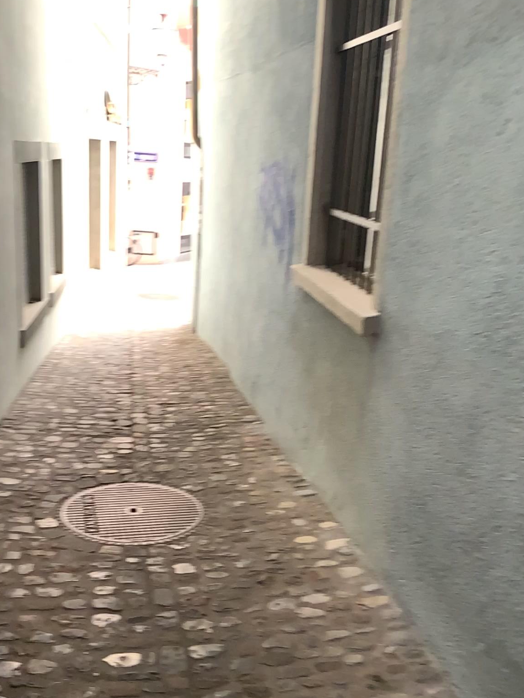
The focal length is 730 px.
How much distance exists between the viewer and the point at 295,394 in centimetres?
420

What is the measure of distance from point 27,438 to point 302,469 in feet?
5.45

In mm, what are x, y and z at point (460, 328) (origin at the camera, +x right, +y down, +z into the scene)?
(618, -63, 2305)

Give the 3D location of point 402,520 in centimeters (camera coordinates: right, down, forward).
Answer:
(52, 64, 272)

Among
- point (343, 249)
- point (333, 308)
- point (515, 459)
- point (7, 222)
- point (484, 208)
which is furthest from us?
point (7, 222)

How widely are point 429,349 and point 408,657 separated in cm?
102

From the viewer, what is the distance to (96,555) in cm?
304

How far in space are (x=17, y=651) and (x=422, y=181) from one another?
212cm

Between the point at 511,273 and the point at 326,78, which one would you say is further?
the point at 326,78

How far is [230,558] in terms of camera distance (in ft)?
10.1

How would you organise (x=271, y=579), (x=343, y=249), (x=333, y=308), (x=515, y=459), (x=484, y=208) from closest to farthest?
(x=515, y=459)
(x=484, y=208)
(x=271, y=579)
(x=333, y=308)
(x=343, y=249)

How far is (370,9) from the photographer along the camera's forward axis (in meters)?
3.88

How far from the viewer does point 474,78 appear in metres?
2.25

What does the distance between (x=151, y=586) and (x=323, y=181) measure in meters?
2.42

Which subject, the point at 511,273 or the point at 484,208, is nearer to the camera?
the point at 511,273

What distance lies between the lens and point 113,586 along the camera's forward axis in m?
2.81

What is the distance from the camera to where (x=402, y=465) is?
2.77 metres

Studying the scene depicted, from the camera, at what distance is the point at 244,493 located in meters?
3.78

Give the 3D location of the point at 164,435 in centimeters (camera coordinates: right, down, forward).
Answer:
(-62, 55, 466)

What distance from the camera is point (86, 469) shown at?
3975 mm

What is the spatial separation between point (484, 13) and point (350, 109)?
1943mm

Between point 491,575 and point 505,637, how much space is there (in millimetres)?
164

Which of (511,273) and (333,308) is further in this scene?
(333,308)
